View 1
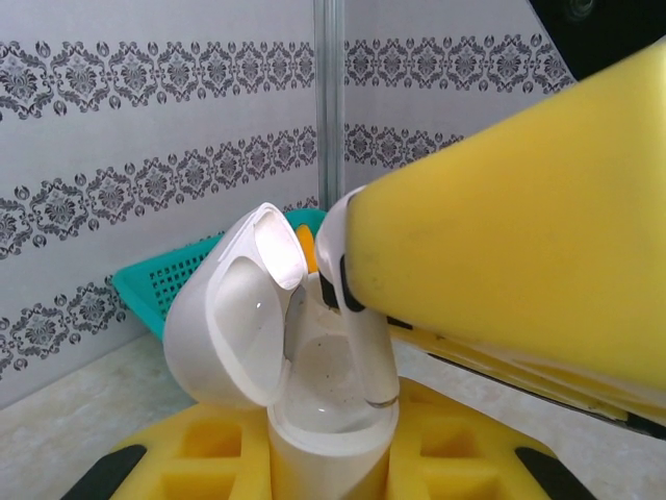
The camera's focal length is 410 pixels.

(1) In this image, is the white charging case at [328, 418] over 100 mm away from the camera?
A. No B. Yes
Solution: A
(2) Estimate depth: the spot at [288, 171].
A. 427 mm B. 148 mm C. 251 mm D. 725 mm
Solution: D
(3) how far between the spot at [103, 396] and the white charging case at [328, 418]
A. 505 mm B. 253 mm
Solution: A
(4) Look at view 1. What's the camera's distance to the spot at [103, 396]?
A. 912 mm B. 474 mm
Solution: B
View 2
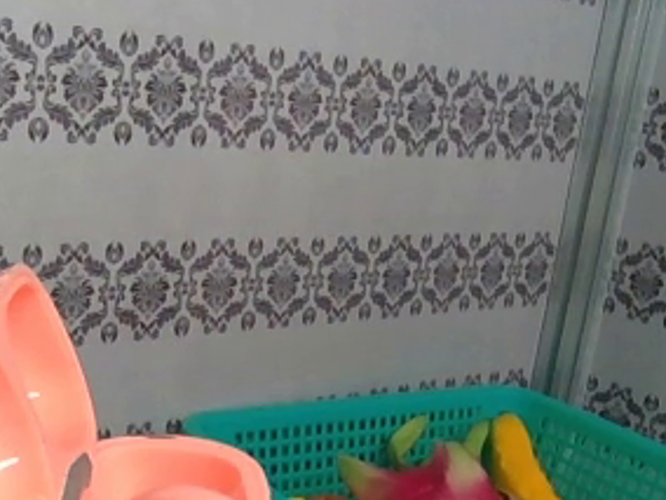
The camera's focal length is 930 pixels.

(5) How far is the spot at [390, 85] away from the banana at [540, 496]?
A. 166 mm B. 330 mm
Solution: B
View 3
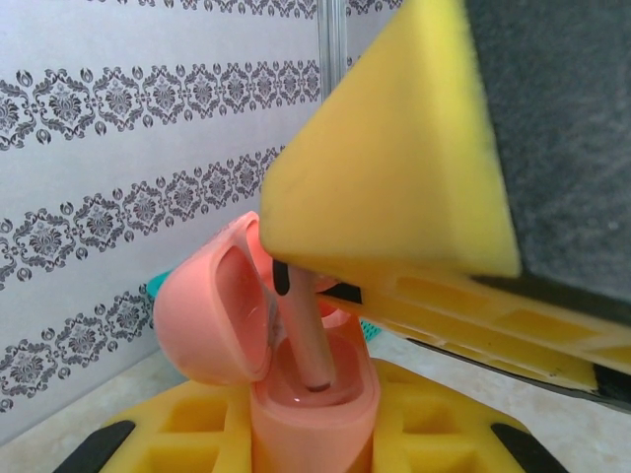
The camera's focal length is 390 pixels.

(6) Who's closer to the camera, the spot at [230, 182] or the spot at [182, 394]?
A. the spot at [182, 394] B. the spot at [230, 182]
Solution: A
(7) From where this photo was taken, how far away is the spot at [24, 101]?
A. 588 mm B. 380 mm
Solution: B
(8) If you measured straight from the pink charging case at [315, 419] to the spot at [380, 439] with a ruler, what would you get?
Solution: 11 mm.
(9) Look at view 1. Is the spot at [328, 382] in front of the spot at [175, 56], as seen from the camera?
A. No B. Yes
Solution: B
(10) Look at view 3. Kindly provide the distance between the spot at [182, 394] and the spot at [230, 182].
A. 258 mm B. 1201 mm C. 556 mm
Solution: C
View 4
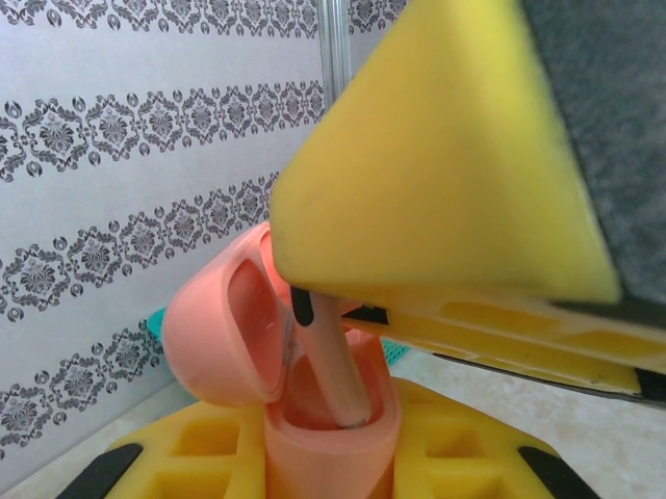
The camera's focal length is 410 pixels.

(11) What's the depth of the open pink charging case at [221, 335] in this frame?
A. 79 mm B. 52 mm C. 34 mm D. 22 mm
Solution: B
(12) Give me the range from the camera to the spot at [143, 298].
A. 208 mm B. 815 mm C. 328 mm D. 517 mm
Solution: D
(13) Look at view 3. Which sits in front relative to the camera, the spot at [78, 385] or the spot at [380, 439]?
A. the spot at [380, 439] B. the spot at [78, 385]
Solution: A
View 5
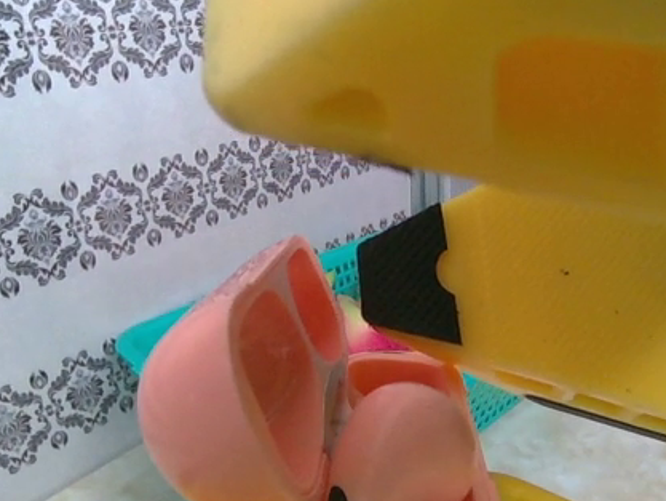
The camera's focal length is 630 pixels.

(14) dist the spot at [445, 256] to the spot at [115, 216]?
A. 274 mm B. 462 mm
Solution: B
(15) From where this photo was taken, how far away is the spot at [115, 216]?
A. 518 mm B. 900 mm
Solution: A
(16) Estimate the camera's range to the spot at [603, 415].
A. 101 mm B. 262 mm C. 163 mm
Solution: A
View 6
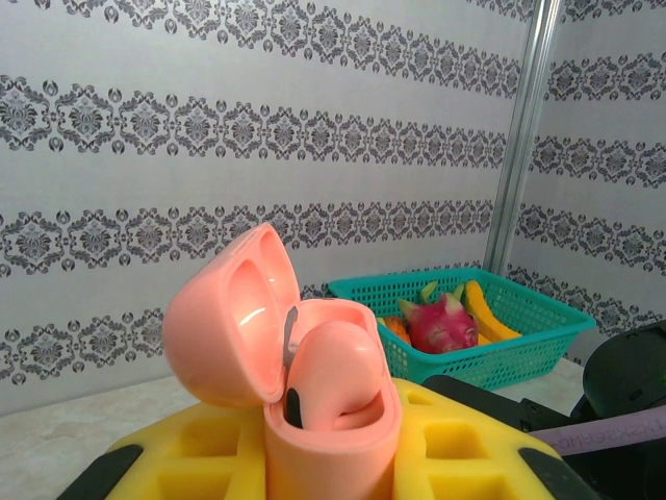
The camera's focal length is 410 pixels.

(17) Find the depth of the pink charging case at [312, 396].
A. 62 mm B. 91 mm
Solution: A
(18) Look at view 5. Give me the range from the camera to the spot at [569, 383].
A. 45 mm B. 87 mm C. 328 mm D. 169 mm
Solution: B
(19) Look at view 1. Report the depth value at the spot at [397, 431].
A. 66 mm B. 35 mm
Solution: A
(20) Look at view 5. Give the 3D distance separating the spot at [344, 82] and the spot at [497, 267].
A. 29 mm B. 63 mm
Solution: B
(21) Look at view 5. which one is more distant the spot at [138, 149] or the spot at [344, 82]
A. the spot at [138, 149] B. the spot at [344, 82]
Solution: A
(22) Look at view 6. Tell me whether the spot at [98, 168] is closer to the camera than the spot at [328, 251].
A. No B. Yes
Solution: B
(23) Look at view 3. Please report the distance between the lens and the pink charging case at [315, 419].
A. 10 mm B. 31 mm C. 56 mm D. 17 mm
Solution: C
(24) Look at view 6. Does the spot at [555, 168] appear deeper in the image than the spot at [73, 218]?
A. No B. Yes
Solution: B
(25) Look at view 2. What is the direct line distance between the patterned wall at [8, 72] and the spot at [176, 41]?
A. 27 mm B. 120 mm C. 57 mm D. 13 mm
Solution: B
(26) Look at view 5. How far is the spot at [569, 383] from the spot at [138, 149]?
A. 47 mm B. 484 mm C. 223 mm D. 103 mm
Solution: B
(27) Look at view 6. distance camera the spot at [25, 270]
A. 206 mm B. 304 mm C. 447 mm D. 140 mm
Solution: C
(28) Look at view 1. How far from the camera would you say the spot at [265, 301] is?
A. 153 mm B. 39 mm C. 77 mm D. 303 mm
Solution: C
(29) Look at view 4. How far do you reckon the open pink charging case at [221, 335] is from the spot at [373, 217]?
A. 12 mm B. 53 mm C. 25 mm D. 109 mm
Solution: C
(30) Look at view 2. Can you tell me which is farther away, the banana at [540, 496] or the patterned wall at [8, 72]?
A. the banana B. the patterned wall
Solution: A
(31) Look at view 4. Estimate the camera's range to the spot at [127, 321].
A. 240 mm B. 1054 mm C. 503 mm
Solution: C
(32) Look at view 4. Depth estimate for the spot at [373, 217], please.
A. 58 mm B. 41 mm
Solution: B
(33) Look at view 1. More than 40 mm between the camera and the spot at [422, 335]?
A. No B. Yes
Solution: B
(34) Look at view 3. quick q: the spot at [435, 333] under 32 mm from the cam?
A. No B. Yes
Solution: A
